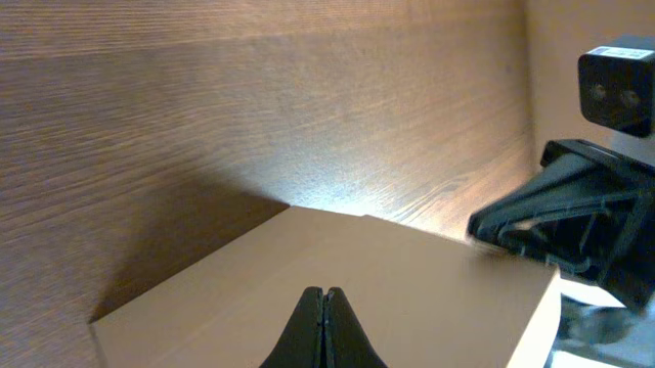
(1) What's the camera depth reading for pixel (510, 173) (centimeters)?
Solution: 74.8 cm.
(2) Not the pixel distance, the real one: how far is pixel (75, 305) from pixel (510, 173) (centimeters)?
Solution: 79.2 cm.
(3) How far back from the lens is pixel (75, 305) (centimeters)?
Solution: 22.7 cm.
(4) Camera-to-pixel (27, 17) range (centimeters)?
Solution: 20.4 cm.
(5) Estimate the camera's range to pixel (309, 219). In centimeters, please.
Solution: 30.7 cm.
